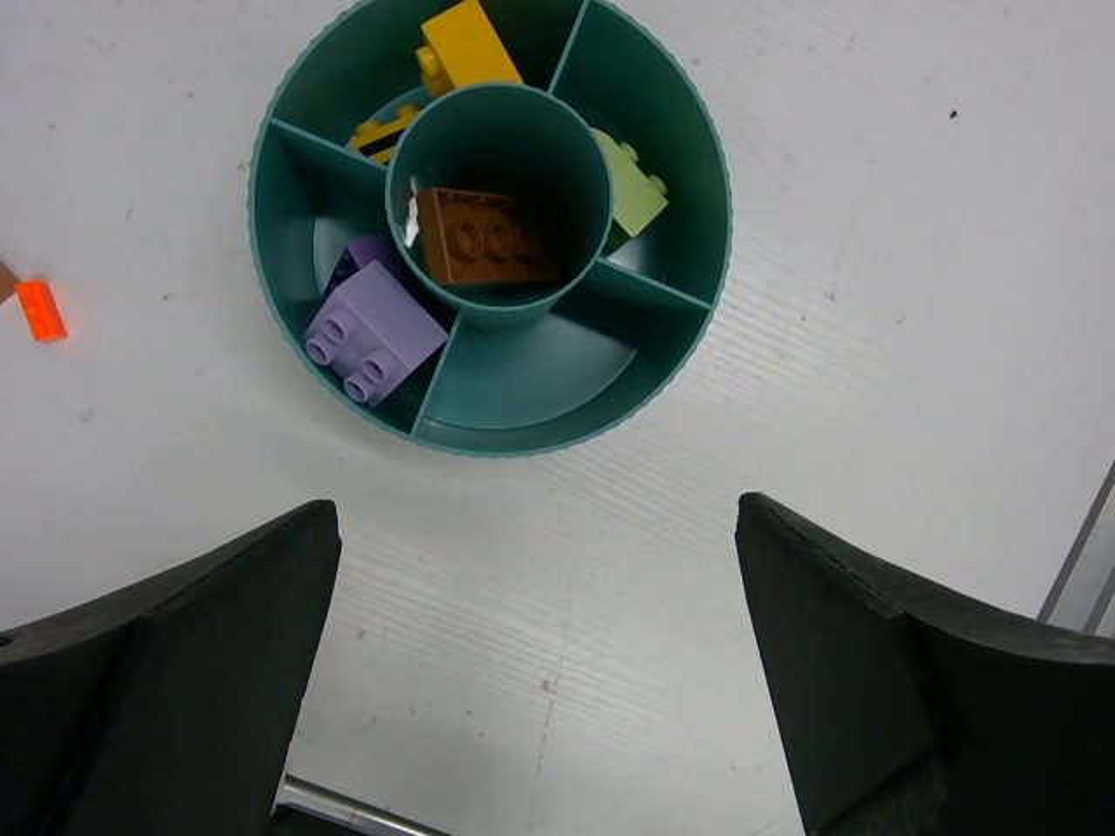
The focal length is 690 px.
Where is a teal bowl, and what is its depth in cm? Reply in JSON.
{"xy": [540, 370], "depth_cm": 28.5}
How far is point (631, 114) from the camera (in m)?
0.246
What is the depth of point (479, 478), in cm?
31.1
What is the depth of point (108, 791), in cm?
7.4
